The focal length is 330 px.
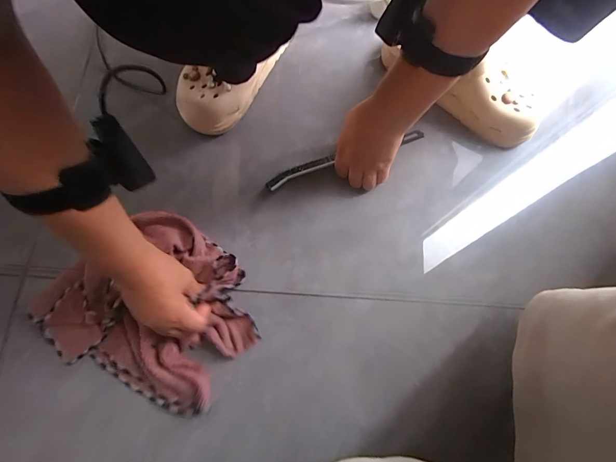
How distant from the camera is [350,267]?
0.439 m

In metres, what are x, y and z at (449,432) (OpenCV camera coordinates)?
(0.163, 0.232, 0.377)

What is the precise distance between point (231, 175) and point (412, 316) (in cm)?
31.1

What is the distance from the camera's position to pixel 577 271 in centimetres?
42.6

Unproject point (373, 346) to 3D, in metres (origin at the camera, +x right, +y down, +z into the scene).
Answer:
(0.082, 0.145, 0.409)

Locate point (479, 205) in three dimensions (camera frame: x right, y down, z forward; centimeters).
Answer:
(52.9, -7.8, 100.8)

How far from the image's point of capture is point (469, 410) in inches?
15.06

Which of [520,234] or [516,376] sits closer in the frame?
[516,376]

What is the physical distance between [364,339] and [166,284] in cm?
24.5

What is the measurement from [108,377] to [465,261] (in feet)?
1.564

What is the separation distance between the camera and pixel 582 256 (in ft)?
1.426

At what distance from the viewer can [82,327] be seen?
398 millimetres

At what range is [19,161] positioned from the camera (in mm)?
228

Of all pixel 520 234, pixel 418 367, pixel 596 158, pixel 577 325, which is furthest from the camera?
pixel 596 158

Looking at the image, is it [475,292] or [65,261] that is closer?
[475,292]

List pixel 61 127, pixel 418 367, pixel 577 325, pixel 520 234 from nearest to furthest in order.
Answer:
pixel 61 127 < pixel 577 325 < pixel 418 367 < pixel 520 234

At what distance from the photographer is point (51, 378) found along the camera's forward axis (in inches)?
15.69

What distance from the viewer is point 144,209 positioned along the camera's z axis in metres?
0.428

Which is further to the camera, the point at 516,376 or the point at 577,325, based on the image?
the point at 516,376

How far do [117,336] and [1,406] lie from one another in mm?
161

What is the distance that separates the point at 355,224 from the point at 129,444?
386mm

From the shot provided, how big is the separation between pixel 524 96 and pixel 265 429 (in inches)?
21.47

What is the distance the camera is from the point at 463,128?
1.596 feet
